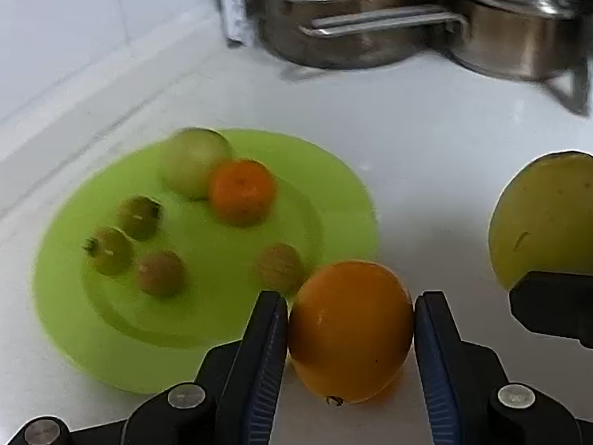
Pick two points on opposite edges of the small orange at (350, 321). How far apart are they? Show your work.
Physical size: about 3.5 cm
Endpoints: (350, 260), (350, 401)
Size in the image = 401 - 260 = 141 px
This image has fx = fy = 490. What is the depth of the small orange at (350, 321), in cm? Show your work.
Distance = focal length * physical size / size in the image = 490 * 3.5 / 141 = 12.2 cm
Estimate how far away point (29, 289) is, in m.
0.27
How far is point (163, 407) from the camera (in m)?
0.07
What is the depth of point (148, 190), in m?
0.34
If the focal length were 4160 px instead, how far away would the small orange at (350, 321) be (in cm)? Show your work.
Distance = focal length * physical size / size in the image = 4160 * 3.5 / 141 = 103.3 cm
